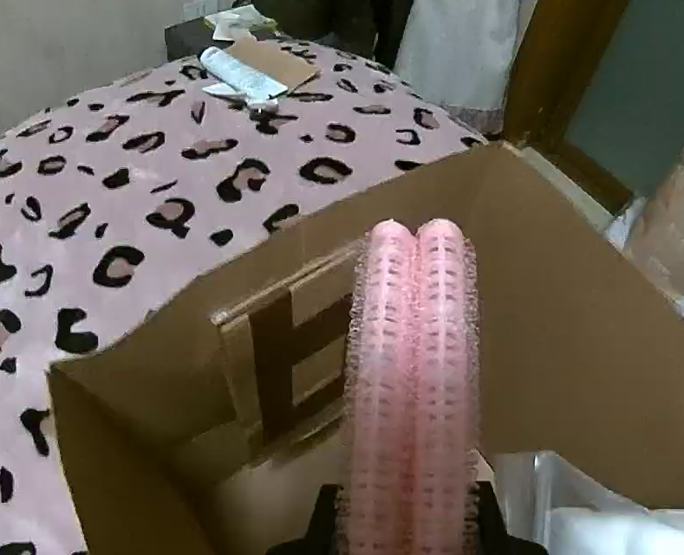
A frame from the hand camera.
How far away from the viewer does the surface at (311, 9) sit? The camera sees the surface at (311, 9) at a depth of 995 mm.
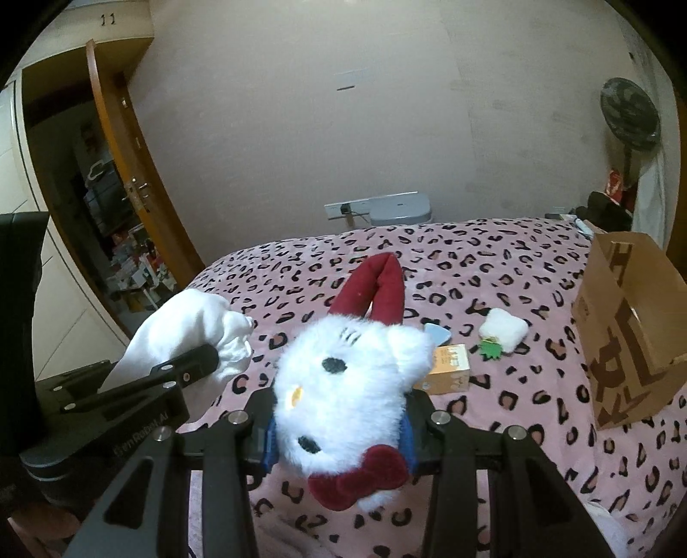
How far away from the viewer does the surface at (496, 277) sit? The camera sees the surface at (496, 277) at a depth of 451 mm.
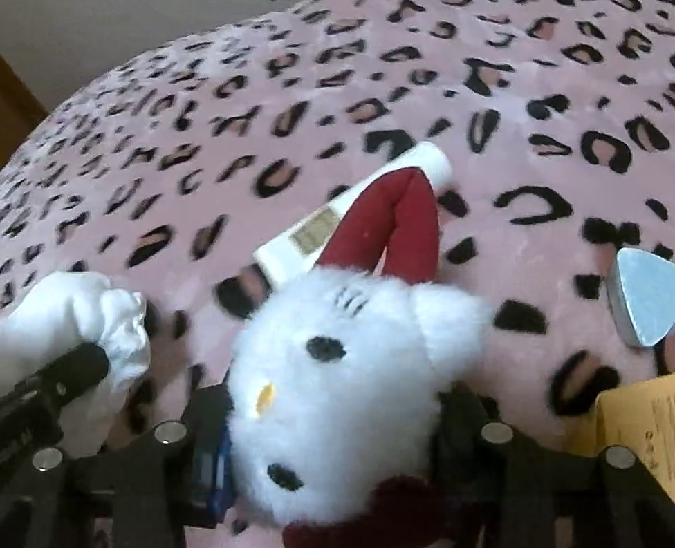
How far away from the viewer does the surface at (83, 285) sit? The camera sees the surface at (83, 285) at a depth of 181 mm.
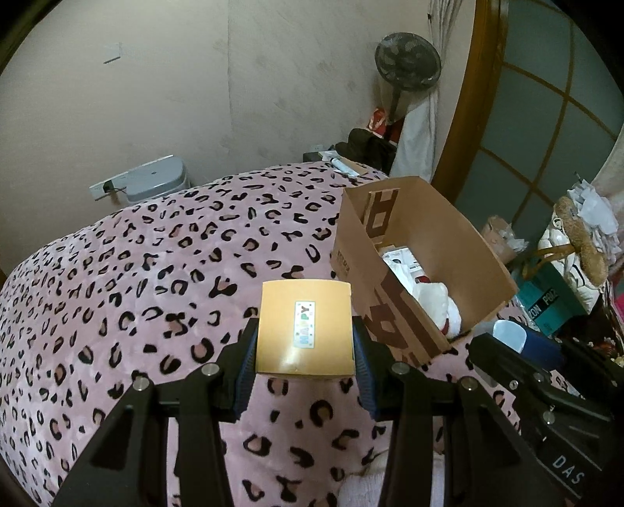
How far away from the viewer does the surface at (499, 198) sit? The camera sees the surface at (499, 198) at a depth of 980 mm.
